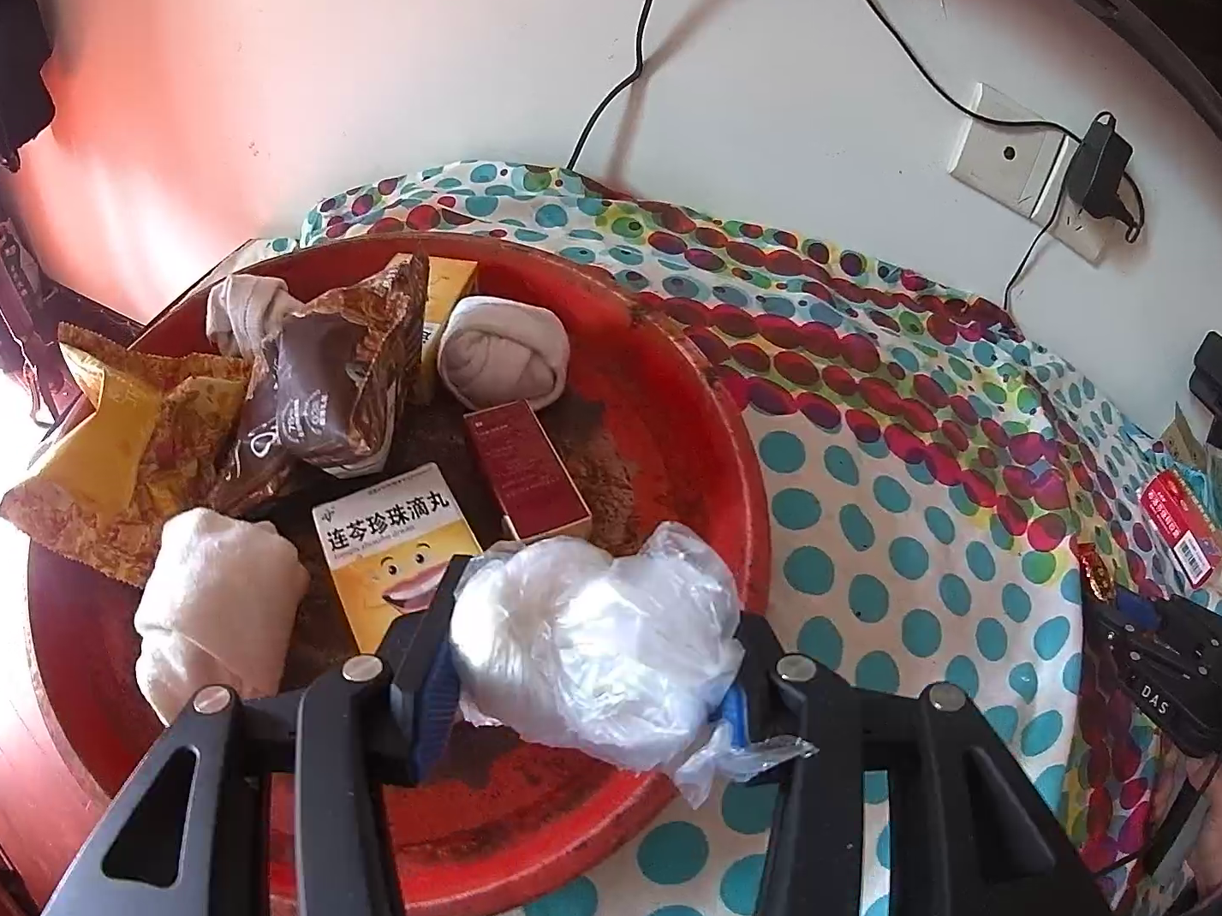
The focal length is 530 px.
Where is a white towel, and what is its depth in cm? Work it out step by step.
Pixel: (503, 350)
Endpoints: (439, 346), (567, 365)
Apparent span = √((567 - 439)² + (365 - 346)²) = 129 px
Real span ≈ 5.7 cm
Depth = focal length × real span / apparent span = 530 × 5.7 / 129 = 23.4 cm
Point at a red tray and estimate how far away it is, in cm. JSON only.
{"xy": [517, 817], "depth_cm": 13.6}
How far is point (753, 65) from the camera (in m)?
0.31
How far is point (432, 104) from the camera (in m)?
0.41
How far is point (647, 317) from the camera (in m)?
0.25
